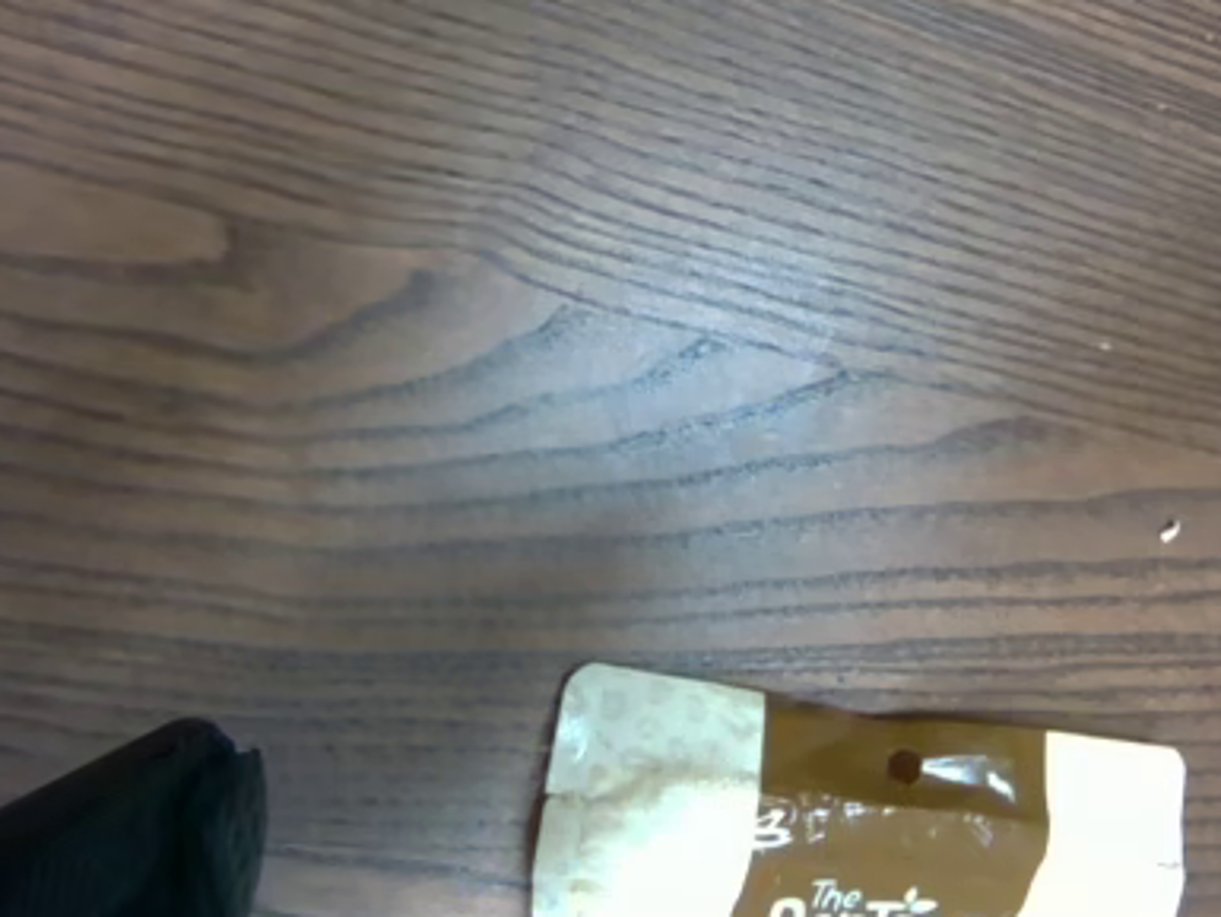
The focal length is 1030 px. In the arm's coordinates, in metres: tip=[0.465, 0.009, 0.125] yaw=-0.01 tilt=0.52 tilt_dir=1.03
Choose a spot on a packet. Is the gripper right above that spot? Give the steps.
Packet: at (791, 845)
Going straight down, the gripper lands at: (558, 568)
Error right in the picture ≈ 0.047 m
Error up in the picture ≈ -0.057 m
Picture right, in the arm's axes = (cos(yaw), sin(yaw)) = (cos(-0.01), sin(-0.01)) = (1.000, -0.010)
Picture up, in the arm's axes = (-sin(yaw), cos(yaw)) = (0.010, 1.000)
Move = error right * picture right + error up * picture up = 0.047 * (1.000, -0.010) + (-0.057) * (0.010, 1.000) = (0.046, -0.057) m
Target = tip + move = (0.465, 0.009) + (0.046, -0.057) = (0.511, -0.048) m
Distance to move = sqrt(0.046^2 + (-0.057)^2) = 0.073 m
Lined up (within 0.02 m)? 0.073 >= 0.02, so no
